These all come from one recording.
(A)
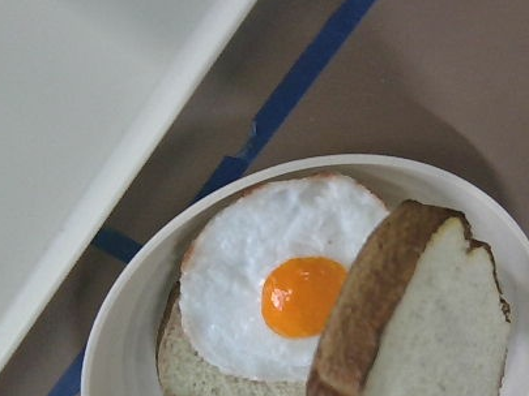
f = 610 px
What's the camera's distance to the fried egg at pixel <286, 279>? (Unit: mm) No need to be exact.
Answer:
217 mm
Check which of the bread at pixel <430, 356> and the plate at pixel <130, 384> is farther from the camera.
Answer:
the plate
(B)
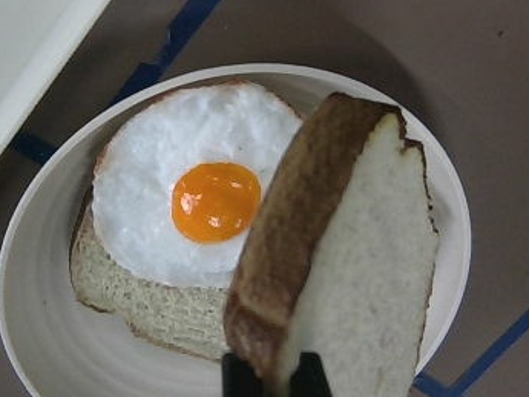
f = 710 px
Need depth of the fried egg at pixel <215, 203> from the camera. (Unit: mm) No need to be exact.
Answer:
265 mm
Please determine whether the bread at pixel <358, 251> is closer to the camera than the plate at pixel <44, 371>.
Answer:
yes
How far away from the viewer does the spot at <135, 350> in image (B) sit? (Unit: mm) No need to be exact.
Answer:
320 mm
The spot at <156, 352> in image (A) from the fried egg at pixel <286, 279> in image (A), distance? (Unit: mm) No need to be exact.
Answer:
66 mm
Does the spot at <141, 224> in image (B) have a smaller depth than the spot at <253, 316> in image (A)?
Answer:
no
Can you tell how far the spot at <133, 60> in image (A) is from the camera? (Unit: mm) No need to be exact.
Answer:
212 mm
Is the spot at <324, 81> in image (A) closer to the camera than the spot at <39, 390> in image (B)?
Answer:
yes
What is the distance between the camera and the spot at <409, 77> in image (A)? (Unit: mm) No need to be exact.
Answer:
232 mm
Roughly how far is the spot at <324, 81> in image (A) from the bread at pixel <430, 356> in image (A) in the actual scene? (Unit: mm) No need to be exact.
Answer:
109 mm
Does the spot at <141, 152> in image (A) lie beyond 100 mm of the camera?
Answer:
yes
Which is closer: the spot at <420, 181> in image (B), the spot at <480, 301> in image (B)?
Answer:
the spot at <420, 181> in image (B)
